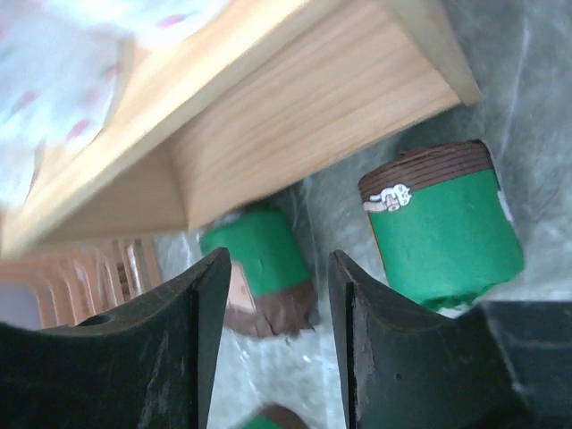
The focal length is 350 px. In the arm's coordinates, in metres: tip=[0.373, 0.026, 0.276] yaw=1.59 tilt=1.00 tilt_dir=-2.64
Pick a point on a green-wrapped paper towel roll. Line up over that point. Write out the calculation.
Green-wrapped paper towel roll: pixel (435, 207)
Going straight down, the gripper lands at: (409, 226)
Offset right in the picture ≈ 0.020 m
Offset up in the picture ≈ 0.015 m
Picture right, in the arm's axes = (cos(yaw), sin(yaw)) = (cos(1.59), sin(1.59)) = (-0.019, 1.000)
Picture up, in the arm's axes = (-sin(yaw), cos(yaw)) = (-1.000, -0.019)
Move = offset right · picture right + offset up · picture up = 0.020 · (-0.019, 1.000) + 0.015 · (-1.000, -0.019) = (-0.015, 0.020) m
Target = tip + move = (0.373, 0.026) + (-0.015, 0.020) = (0.358, 0.046) m
Distance to move = √((-0.015)² + 0.020²) = 0.025 m
Lined up before the move (within 0.02 m)? 0.025 ≥ 0.02, so no
